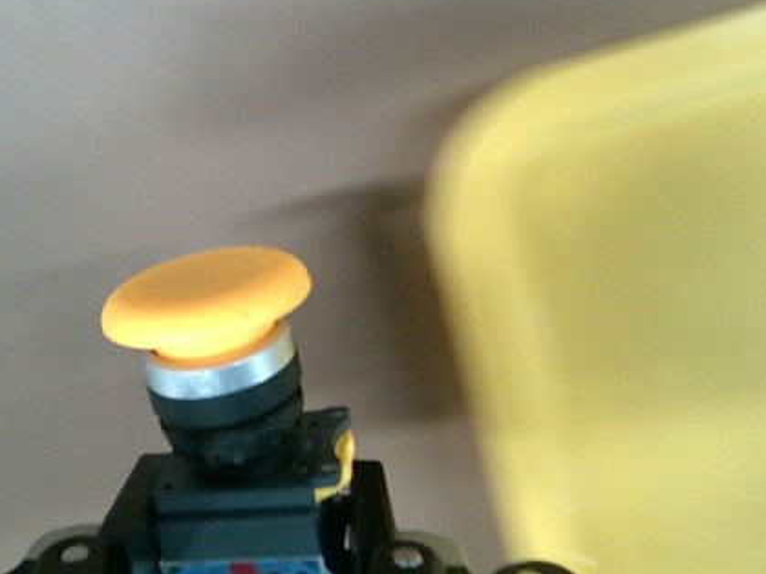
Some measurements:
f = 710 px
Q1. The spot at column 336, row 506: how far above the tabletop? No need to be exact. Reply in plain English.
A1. Measured up from the tabletop, the spot at column 336, row 506 is at 9 centimeters.

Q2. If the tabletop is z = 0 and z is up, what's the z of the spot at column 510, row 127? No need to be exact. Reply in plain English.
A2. Relative to the tabletop, the height of the spot at column 510, row 127 is 3 centimeters.

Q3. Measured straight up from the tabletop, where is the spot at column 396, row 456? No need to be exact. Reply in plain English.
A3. The spot at column 396, row 456 is 0 centimeters above the tabletop.

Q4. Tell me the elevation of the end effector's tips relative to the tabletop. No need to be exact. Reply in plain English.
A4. The fingertips are 6 centimeters off the tabletop.

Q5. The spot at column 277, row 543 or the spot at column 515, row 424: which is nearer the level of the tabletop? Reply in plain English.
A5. Of the spot at column 277, row 543 and the spot at column 515, row 424, the spot at column 515, row 424 is lower.

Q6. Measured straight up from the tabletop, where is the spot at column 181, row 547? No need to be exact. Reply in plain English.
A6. The spot at column 181, row 547 is 9 centimeters above the tabletop.

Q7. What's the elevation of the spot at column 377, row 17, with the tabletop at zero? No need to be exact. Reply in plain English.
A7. Relative to the tabletop, the height of the spot at column 377, row 17 is 0 centimeters.

